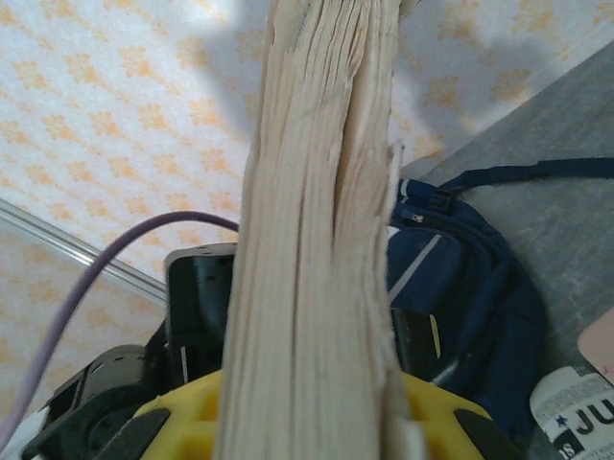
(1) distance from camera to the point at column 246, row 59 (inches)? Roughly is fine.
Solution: 22 inches
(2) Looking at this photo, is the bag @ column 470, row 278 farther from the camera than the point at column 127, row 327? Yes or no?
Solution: No
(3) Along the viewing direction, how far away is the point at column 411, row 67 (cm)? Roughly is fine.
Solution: 54 centimeters
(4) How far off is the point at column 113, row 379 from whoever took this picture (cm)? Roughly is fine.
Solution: 23 centimeters
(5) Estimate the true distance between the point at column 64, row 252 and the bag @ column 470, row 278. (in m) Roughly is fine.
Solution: 0.87 meters
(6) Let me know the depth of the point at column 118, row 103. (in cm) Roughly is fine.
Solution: 63 centimeters
